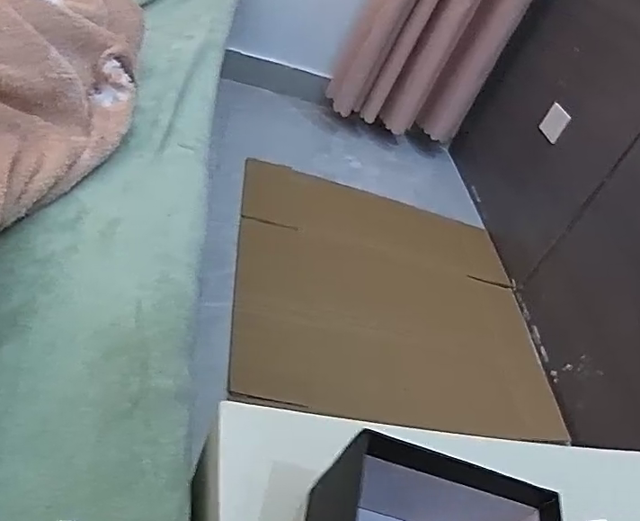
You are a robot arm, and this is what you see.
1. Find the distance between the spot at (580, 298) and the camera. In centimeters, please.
108.4 centimeters from the camera.
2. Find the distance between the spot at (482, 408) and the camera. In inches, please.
It's 38.3 inches away.
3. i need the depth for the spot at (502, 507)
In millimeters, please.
226 millimeters, roughly.
